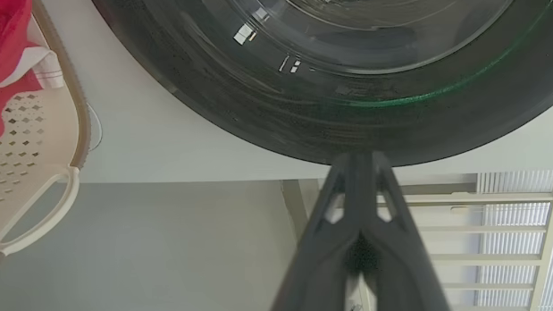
<question>Work out how far the spot at column 19, row 203 is from the camera's viewpoint.</question>
<answer>about 46.1cm</answer>
<question>does the spot at column 88, row 164 sit further than 100cm away from the lens
Return a boolean.</question>
<answer>false</answer>
<question>Which of these is closer to the viewer: the spot at column 358, row 58 or the spot at column 216, row 134?</question>
<answer>the spot at column 358, row 58</answer>
<question>Estimate the camera's range to the spot at column 423, row 125.</question>
<answer>about 40.0cm</answer>
<question>am i right that the spot at column 205, row 222 is further from camera than the spot at column 239, row 256
Return a boolean.</question>
<answer>false</answer>
